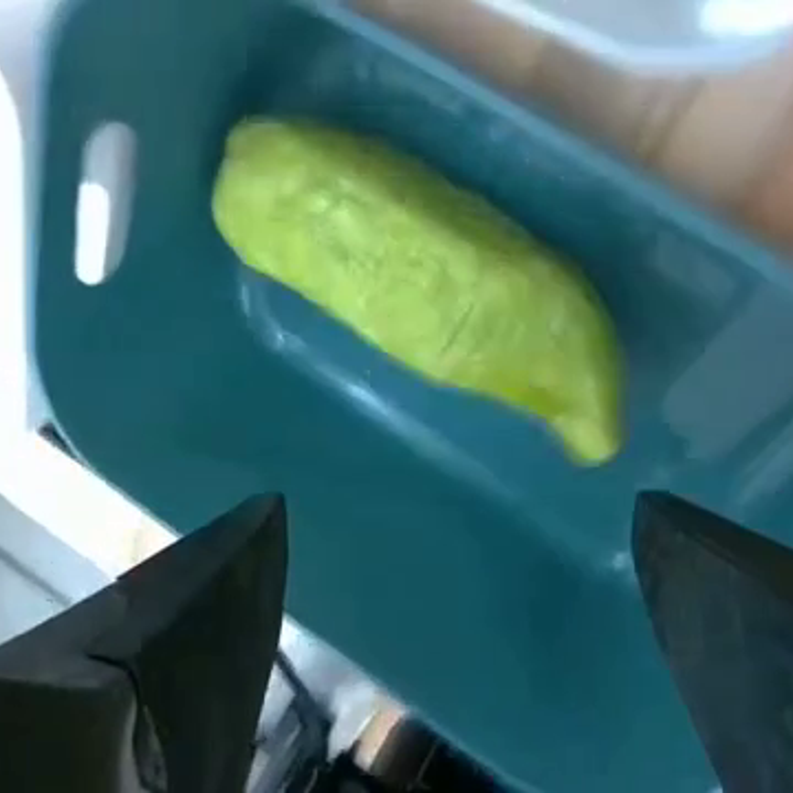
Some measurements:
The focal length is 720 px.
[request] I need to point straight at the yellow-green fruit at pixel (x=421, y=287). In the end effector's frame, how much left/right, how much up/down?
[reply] left 0.4 cm, up 2.4 cm
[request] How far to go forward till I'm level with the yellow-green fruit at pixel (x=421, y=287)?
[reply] 7.1 cm
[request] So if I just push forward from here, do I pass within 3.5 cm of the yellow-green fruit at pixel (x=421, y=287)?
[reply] yes
